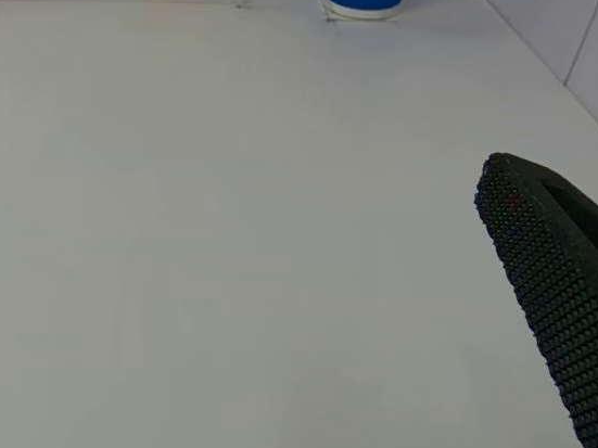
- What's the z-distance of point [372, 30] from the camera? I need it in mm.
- I'd say 522mm.
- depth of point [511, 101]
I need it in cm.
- Close to 46.1cm.
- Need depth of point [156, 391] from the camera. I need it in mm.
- It's roughly 252mm from the lens.
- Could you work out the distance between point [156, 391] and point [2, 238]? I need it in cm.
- The distance is about 11.0cm.
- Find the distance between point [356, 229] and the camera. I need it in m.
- 0.343m from the camera.
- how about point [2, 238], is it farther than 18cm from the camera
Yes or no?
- yes
